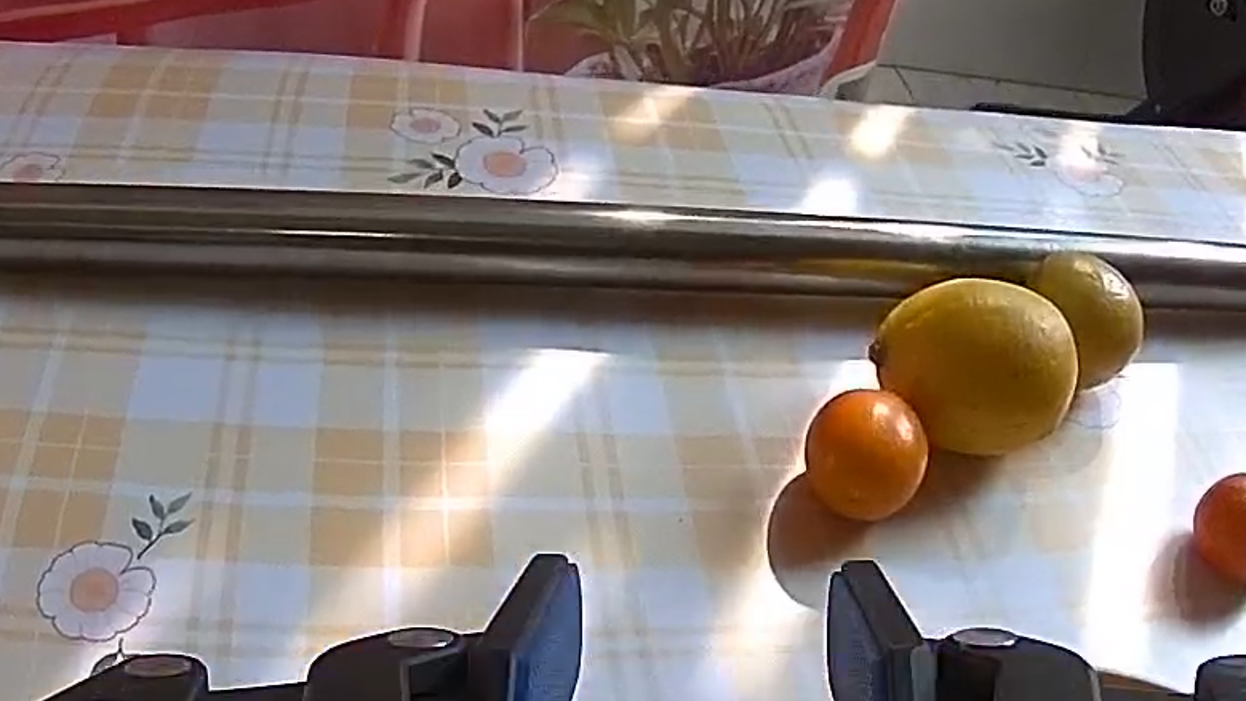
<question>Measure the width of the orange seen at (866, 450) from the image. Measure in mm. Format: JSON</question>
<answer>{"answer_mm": 36}</answer>
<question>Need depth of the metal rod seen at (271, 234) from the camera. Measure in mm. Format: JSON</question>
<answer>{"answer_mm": 361}</answer>
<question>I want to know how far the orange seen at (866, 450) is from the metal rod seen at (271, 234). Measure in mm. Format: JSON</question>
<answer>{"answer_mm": 194}</answer>
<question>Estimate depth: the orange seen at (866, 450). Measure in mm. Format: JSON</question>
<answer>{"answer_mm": 331}</answer>
